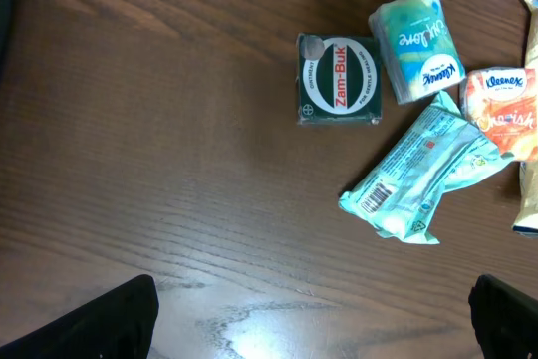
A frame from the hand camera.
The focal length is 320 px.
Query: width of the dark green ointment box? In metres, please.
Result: 0.061 m
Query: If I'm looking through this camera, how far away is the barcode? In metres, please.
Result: 0.244 m
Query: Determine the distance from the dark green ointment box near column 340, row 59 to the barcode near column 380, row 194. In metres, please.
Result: 0.104 m
